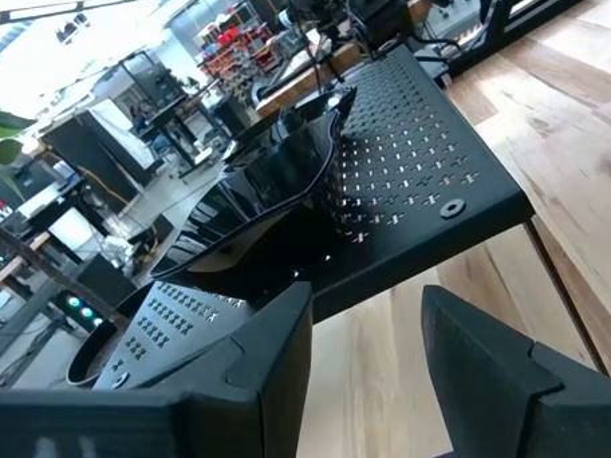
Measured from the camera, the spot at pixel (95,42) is 4614 millimetres away.
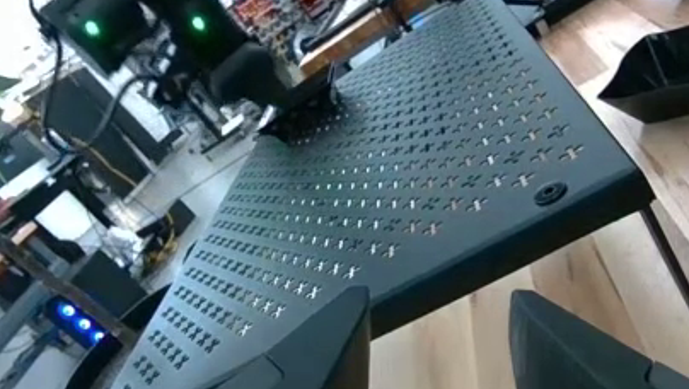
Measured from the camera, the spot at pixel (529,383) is 90 millimetres away.
